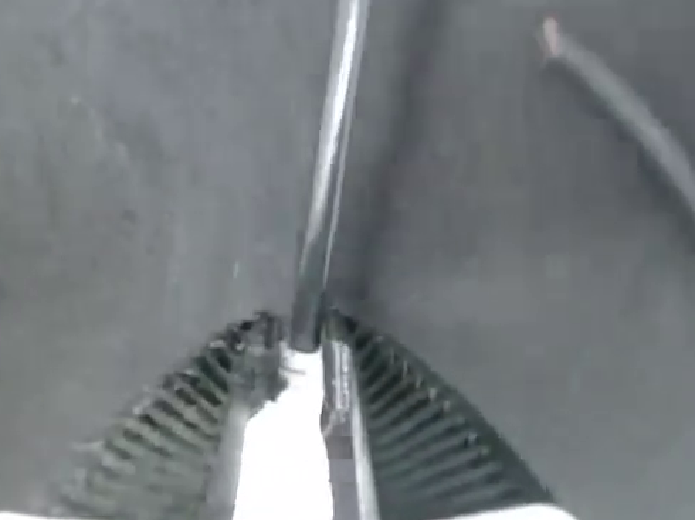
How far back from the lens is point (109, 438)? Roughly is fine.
9 centimeters
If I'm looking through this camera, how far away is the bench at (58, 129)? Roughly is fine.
13 centimeters
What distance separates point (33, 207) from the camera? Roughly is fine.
14 centimeters
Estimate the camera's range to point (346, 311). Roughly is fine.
15 centimeters
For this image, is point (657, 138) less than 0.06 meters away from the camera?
No
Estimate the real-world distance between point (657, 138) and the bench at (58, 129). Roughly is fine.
12 centimeters
